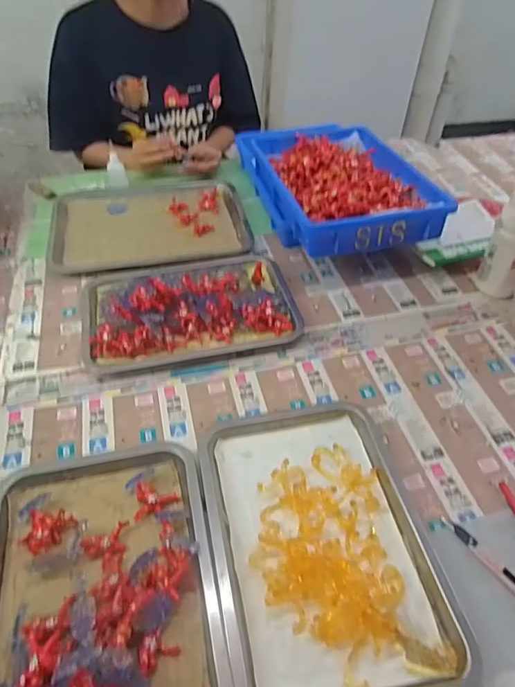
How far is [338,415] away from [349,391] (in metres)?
0.054

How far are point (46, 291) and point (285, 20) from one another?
1.729 meters

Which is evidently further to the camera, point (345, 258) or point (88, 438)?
point (345, 258)

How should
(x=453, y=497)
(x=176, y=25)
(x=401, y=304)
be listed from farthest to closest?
(x=176, y=25) > (x=401, y=304) > (x=453, y=497)

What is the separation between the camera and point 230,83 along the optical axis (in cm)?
114.9

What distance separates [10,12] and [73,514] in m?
2.136

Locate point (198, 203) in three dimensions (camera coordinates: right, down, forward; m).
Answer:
(-0.119, -0.279, 0.976)

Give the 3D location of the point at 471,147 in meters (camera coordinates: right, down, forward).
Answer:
(0.541, -0.498, 1.235)

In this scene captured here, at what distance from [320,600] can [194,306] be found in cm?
42.1

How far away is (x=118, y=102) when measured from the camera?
106.0 cm

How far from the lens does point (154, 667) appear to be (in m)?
0.415

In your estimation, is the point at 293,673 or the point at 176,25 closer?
the point at 293,673

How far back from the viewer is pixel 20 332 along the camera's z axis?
725 mm

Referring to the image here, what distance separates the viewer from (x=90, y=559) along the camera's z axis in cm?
48.3

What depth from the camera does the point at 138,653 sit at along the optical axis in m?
0.417

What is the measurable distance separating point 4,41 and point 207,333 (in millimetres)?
1921

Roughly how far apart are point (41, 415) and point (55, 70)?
79.0 cm

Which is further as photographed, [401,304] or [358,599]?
[401,304]

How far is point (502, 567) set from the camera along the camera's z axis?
1.580ft

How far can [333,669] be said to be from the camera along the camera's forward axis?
0.419m

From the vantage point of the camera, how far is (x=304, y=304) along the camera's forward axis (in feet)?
2.555

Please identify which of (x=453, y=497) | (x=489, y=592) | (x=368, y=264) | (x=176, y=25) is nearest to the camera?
(x=489, y=592)

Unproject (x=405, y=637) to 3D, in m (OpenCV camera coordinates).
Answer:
(0.135, 0.267, 0.442)
